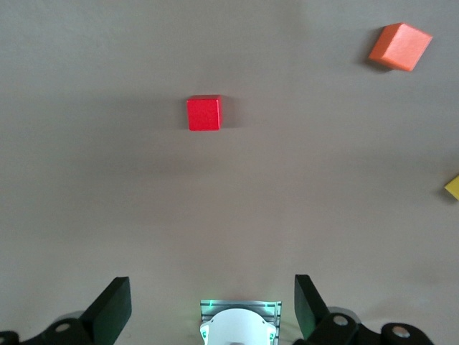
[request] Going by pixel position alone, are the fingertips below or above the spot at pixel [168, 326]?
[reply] Above.
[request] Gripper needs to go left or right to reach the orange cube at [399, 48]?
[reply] Right.
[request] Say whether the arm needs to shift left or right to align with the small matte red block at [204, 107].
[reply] Left.
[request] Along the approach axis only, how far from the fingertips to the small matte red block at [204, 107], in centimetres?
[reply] 28 cm.
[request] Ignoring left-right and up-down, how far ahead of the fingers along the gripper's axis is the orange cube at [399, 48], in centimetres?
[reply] 24 cm.
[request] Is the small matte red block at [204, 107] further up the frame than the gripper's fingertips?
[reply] Yes.
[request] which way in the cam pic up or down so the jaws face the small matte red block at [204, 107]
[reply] Up.
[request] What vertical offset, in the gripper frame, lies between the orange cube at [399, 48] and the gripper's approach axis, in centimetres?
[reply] Up by 22 cm.
